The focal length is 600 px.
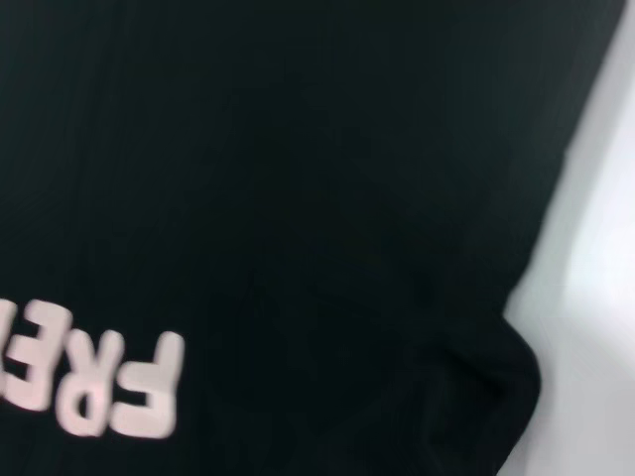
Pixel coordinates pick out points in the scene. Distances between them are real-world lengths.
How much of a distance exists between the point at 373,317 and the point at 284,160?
0.291 feet

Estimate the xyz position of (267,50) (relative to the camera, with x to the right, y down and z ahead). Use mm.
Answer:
(-28, -96, 305)

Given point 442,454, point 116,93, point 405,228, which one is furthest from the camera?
point 116,93

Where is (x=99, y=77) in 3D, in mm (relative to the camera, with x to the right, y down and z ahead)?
(-130, -94, 352)

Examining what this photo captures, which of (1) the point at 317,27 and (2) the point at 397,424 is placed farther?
(1) the point at 317,27

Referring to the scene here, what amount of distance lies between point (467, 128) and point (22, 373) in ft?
0.823

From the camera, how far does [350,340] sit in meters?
0.242

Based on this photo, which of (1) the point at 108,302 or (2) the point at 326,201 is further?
(1) the point at 108,302

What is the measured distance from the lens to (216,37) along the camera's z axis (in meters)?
0.323

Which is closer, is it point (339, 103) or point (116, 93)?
point (339, 103)

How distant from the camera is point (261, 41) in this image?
1.014ft

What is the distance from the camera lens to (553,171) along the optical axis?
0.738 feet

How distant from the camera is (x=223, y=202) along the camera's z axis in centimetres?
28.9

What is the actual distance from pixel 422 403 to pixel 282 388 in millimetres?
59

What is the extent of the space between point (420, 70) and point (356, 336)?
0.391 ft

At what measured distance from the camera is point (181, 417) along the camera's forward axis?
265mm

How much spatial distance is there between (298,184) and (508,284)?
0.106m

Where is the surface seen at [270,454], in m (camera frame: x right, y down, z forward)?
(-0.021, 0.086, 0.243)

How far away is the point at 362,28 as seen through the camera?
28.5 centimetres

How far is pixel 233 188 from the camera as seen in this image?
0.289 m

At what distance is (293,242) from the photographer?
0.266 metres

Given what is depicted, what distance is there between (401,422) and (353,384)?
0.024m

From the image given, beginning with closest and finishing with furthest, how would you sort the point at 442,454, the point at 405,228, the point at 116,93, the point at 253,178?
the point at 442,454 < the point at 405,228 < the point at 253,178 < the point at 116,93
